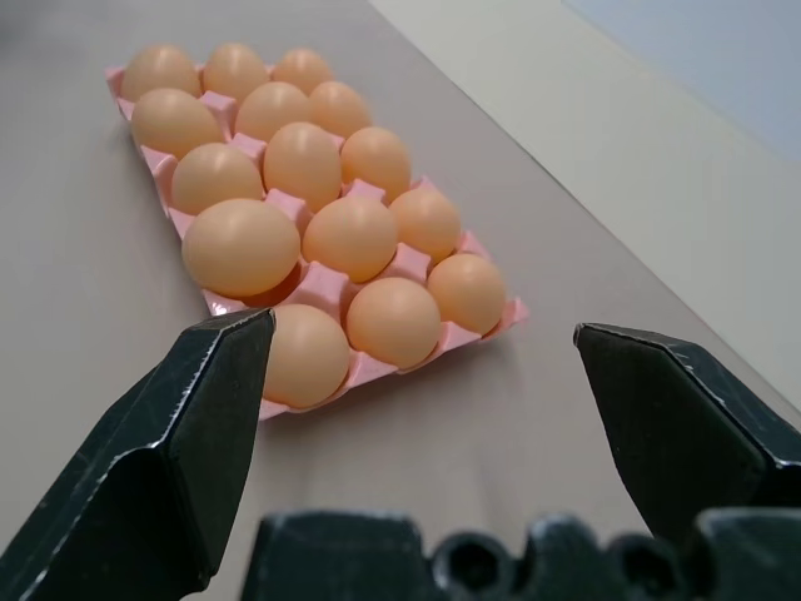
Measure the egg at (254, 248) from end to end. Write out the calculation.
Physical size ≈ 4.6 cm
Edge pixels: (182, 248), (298, 248)
Size in the image = 298 − 182 = 116 px
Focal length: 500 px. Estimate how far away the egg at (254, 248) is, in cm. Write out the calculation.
Distance from the camera = focal length × physical size / size in the image = 500 × 4.6 / 116 = 19.8 cm
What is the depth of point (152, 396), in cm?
6.2
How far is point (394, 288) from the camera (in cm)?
20.5
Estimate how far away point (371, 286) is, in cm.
21.0
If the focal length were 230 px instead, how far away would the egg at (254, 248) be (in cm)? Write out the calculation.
Distance from the camera = focal length × physical size / size in the image = 230 × 4.6 / 116 = 9.1 cm
